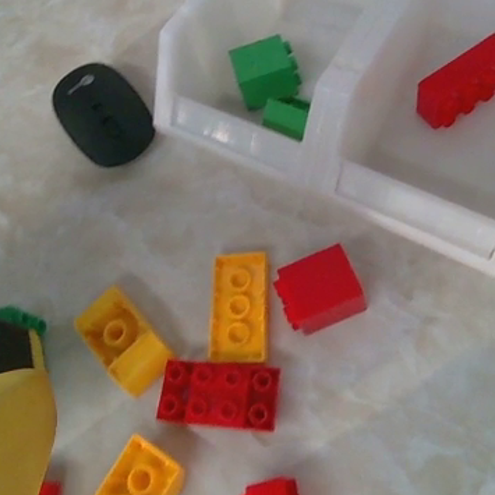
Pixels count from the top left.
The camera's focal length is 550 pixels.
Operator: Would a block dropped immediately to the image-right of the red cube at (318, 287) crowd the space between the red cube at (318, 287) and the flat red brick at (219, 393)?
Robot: no
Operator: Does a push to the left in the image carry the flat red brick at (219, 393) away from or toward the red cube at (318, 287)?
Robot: away from
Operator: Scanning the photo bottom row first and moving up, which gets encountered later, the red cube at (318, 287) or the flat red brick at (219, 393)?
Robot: the red cube
